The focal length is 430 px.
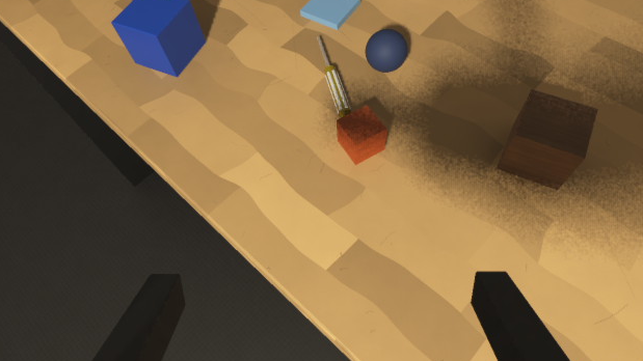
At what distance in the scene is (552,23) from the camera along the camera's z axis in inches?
17.35

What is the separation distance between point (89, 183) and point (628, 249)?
1370mm

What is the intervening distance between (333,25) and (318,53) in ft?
0.128

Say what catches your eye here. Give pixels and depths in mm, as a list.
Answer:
- cube (362, 134): 351 mm
- tile (330, 8): 464 mm
- screwdriver (336, 86): 403 mm
- block (547, 139): 315 mm
- ball (386, 50): 391 mm

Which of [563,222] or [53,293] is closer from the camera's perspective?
[563,222]

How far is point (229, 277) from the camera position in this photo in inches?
44.84

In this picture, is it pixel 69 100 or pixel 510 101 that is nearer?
pixel 510 101

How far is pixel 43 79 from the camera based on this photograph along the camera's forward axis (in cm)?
90.6

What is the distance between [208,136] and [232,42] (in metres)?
0.123

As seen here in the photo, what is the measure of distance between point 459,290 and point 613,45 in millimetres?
300

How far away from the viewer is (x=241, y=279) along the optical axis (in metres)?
1.134

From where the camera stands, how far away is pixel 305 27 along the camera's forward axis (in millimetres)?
463

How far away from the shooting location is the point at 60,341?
108.5 centimetres

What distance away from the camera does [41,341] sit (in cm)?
108.8

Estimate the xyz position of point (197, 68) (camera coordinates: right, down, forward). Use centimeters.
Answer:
(-12.7, -11.5, 44.3)

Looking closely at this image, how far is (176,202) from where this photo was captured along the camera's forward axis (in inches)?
49.71

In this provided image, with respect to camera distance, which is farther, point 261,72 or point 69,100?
point 69,100

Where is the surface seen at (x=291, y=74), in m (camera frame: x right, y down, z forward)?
(-0.030, -0.106, 0.430)
